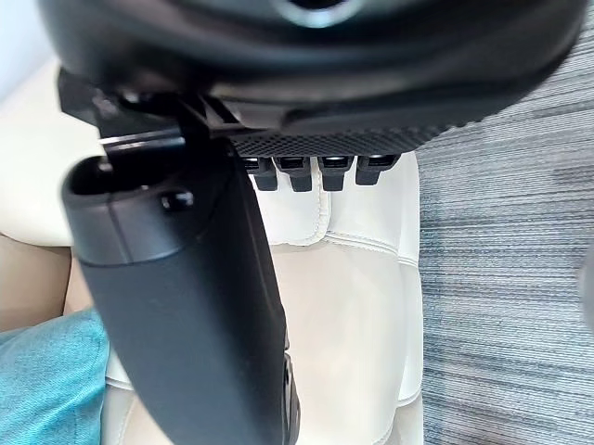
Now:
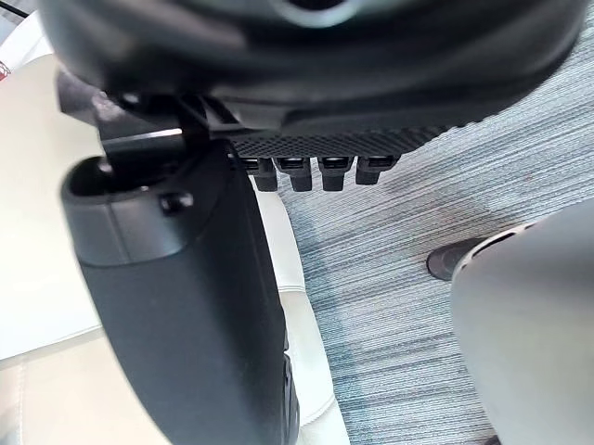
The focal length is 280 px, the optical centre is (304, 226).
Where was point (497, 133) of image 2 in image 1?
out of view
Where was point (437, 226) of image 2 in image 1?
out of view
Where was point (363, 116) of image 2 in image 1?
on the gripper
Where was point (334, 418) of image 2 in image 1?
[420, 408]
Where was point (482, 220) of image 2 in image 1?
out of view
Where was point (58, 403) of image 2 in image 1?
hidden
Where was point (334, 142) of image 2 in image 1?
on the gripper
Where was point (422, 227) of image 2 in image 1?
[590, 237]
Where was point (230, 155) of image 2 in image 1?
on the gripper
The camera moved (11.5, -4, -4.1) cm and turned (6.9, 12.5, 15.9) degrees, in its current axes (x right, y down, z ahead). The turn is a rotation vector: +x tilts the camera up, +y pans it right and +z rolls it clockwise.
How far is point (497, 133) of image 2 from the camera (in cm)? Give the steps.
Same point in image 1: out of view, so can't triangulate
Estimated depth ≈ 57.9 cm
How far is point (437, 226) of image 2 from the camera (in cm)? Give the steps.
Same point in image 1: out of view, so can't triangulate
Estimated depth ≈ 59.4 cm
